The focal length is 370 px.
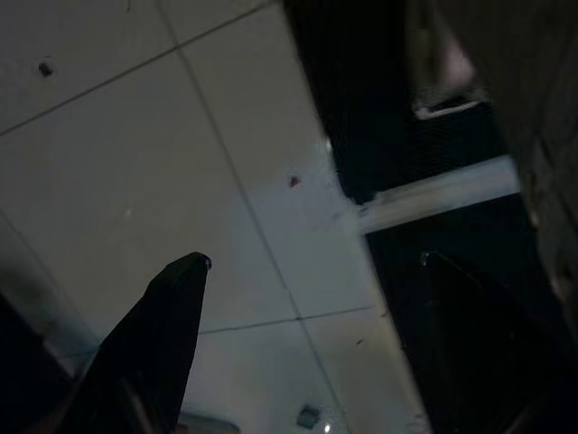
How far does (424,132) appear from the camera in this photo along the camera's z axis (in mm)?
558

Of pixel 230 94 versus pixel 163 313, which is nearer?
pixel 163 313

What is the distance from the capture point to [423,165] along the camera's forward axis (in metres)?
0.581

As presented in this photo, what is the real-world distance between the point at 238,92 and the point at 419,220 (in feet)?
1.242

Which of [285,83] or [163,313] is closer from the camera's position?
[163,313]

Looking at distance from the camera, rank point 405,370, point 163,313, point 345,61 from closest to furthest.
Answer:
point 163,313, point 345,61, point 405,370

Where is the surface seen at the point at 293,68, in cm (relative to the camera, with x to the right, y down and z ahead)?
(0.1, -23.7, 58.9)

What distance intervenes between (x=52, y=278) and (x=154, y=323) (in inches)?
44.55

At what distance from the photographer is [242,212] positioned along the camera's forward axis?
74.0 centimetres

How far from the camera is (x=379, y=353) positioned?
0.796 meters

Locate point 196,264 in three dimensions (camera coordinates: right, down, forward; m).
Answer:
(-0.026, 0.013, 0.099)

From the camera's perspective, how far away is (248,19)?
57.7cm

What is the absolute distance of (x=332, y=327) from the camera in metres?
0.807

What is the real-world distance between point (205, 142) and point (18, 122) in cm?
46.2

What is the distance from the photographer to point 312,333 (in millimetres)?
827

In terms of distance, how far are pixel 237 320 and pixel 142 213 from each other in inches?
12.96

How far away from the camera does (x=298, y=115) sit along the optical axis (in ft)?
2.029

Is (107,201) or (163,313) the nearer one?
(163,313)

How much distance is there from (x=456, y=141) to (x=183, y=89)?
46.9 cm

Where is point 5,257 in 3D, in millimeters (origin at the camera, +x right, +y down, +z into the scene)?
(-799, 114, 1020)

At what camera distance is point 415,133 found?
0.564 metres

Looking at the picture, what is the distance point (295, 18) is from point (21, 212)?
84.1cm

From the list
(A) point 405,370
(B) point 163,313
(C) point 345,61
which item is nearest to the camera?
(B) point 163,313
